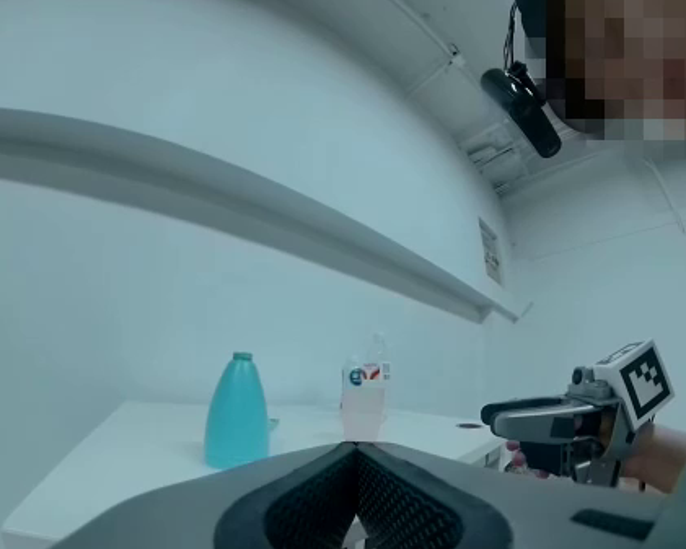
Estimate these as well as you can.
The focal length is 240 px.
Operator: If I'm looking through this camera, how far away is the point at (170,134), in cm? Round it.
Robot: roughly 68 cm
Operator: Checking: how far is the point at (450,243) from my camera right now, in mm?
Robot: roughly 1554 mm
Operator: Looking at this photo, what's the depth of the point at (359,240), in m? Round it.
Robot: roughly 1.17 m
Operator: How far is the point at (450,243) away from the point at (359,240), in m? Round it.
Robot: roughly 0.74 m
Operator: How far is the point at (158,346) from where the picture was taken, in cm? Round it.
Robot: roughly 62 cm
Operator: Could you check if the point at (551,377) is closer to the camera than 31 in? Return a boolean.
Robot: false
